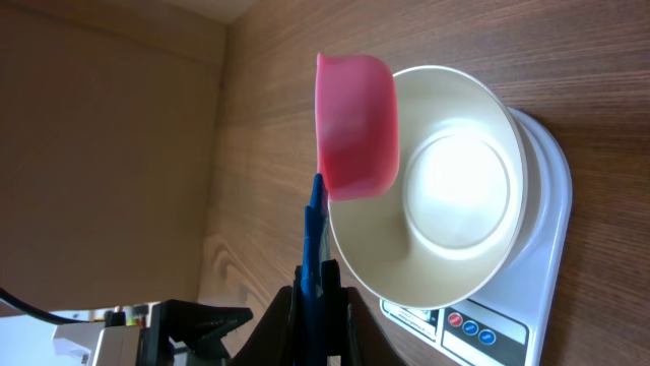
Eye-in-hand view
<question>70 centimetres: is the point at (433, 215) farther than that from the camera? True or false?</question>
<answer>false</answer>
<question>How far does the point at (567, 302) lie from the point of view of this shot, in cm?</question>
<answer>23.3 centimetres</answer>
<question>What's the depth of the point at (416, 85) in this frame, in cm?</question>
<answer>24.1 centimetres</answer>
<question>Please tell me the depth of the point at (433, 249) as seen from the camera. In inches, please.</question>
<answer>10.9 inches</answer>
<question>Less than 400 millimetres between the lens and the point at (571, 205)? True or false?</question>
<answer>true</answer>
